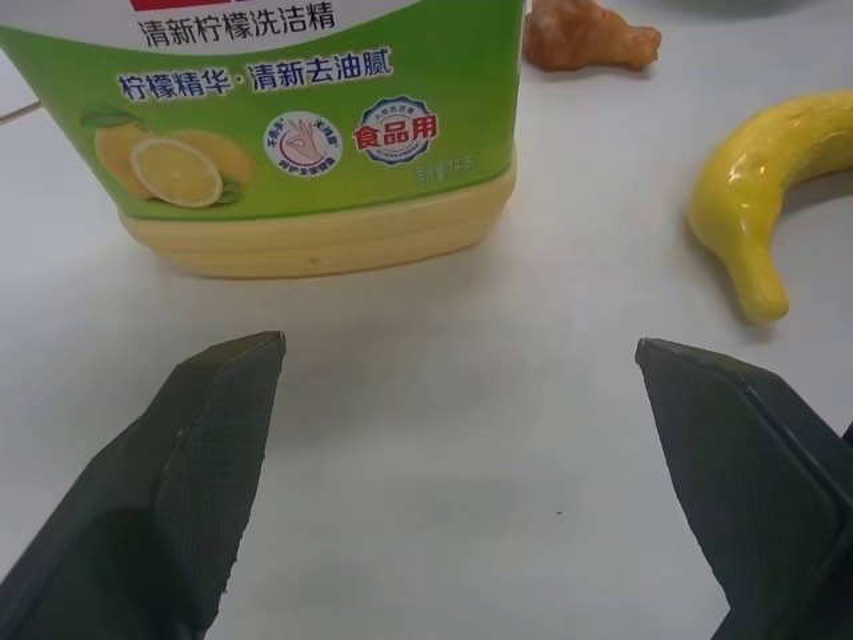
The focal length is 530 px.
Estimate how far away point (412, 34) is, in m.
0.126
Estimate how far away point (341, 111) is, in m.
0.140
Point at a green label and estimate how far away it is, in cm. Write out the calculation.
Location: (305, 107)
Opposite edges: (48, 110), (513, 110)
Size in pixels = 513 − 48 = 465 px
Real size ≈ 12.7 cm
Depth = focal length × real size ÷ size in pixels = 530 × 12.7 ÷ 465 = 14.5 cm
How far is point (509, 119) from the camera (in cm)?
15.6
